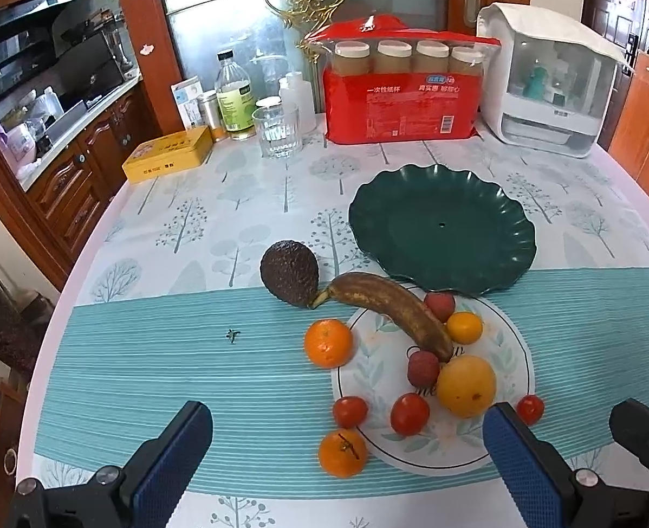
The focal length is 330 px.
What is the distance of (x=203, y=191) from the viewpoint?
0.547 metres

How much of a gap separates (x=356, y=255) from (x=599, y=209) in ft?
1.492

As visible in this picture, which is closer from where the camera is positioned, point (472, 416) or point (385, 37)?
point (472, 416)

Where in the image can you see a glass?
(278, 128)

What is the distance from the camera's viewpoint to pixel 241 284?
393 millimetres

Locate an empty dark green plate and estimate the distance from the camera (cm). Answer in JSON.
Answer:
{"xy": [441, 234], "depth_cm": 40.6}

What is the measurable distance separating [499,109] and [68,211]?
1.622 m

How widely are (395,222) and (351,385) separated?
0.738 feet

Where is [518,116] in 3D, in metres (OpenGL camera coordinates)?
(0.359, 0.297, -0.516)

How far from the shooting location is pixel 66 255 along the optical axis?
1094mm

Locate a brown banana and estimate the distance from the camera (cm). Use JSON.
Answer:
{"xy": [395, 307], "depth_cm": 31.2}

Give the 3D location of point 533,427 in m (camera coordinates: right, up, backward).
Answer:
(0.196, -0.147, -0.239)

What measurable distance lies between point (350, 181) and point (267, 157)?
0.593ft

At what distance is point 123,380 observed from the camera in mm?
318

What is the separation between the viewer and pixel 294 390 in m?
0.296

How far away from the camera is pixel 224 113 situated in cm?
62.7

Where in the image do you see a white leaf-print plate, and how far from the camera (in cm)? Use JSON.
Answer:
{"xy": [511, 373], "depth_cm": 27.9}

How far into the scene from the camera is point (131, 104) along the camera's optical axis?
5.493ft

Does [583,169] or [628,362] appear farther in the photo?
[583,169]

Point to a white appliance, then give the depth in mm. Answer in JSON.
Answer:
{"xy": [549, 79], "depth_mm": 460}

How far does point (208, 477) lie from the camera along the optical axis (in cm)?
24.3

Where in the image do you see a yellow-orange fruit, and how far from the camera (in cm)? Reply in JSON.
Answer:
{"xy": [466, 384], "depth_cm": 23.6}
